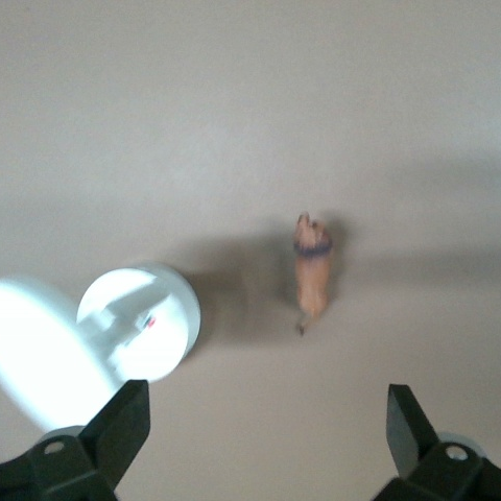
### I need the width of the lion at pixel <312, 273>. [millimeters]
30

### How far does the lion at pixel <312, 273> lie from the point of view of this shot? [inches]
14

